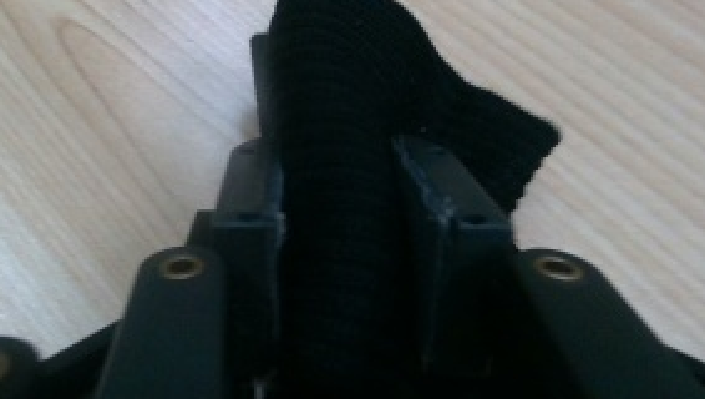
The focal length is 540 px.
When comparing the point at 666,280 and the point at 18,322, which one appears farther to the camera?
the point at 666,280

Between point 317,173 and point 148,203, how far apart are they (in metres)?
0.04

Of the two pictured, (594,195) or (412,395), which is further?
(594,195)

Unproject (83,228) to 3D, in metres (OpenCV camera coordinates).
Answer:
(-0.056, 0.006, 0.108)

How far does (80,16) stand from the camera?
0.410ft

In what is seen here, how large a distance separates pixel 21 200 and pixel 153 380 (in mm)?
76

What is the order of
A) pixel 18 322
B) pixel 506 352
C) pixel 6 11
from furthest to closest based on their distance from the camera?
pixel 6 11
pixel 18 322
pixel 506 352

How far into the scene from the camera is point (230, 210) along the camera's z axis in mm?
75

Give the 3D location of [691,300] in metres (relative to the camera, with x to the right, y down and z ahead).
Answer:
(0.076, 0.022, 0.134)

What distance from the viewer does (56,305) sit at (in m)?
0.10

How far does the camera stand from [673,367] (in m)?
0.06

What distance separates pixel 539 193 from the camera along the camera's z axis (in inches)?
4.90

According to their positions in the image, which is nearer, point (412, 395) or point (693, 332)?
point (412, 395)

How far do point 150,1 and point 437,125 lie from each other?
8.1cm

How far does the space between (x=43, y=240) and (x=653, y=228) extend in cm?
13.9

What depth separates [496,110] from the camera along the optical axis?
0.374 feet

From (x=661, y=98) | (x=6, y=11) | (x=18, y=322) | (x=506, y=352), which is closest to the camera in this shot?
(x=506, y=352)

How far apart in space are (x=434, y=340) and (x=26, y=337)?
76mm

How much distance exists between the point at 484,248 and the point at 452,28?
0.09 m

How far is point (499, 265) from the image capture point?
0.255 feet

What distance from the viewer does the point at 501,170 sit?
11.2 cm

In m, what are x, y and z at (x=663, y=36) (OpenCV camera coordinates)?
(0.089, -0.048, 0.165)

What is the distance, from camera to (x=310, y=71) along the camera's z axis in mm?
94
